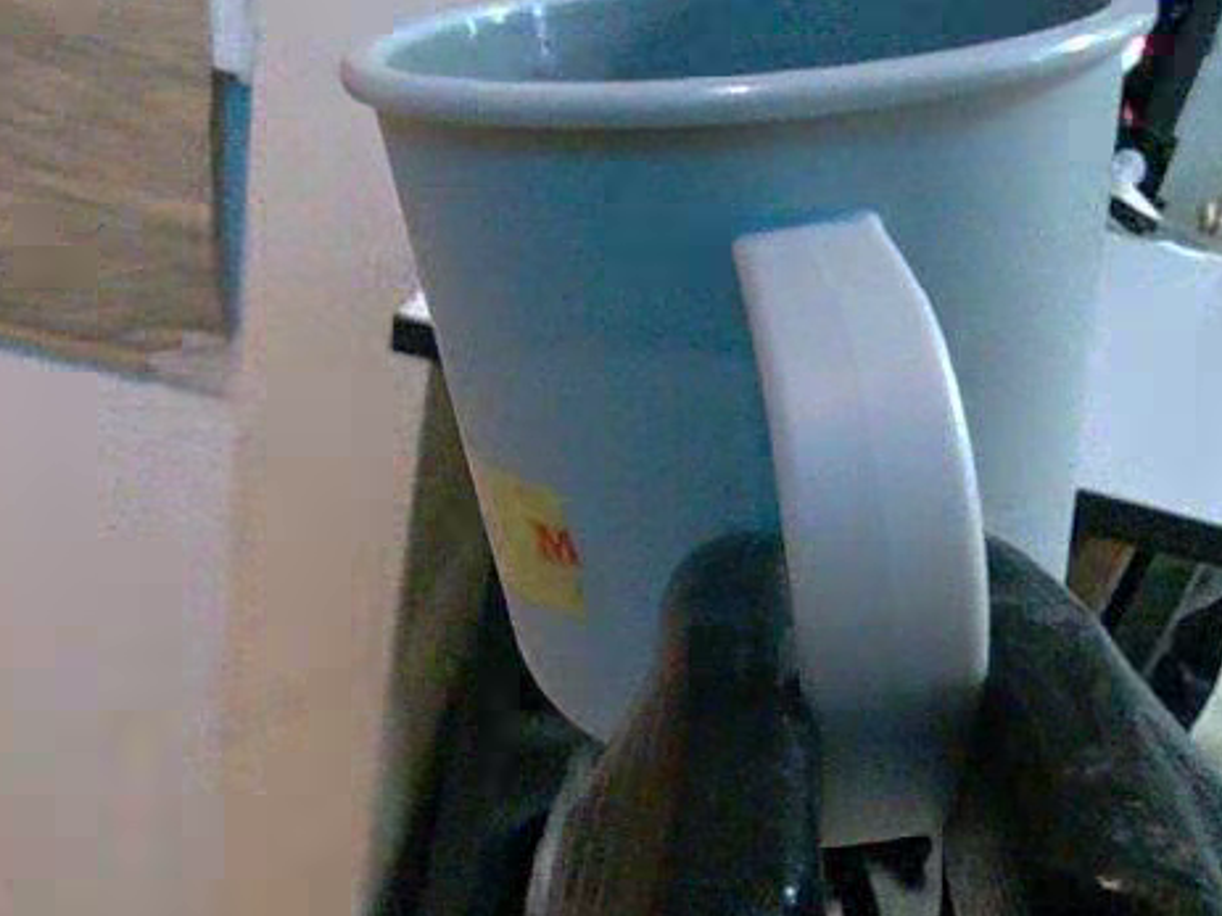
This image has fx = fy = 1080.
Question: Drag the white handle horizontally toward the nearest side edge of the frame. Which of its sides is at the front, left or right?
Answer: Right

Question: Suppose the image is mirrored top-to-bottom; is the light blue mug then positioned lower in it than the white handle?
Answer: Yes

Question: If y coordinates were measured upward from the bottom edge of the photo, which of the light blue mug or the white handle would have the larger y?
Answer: The light blue mug

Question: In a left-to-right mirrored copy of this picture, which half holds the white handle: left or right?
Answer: Left

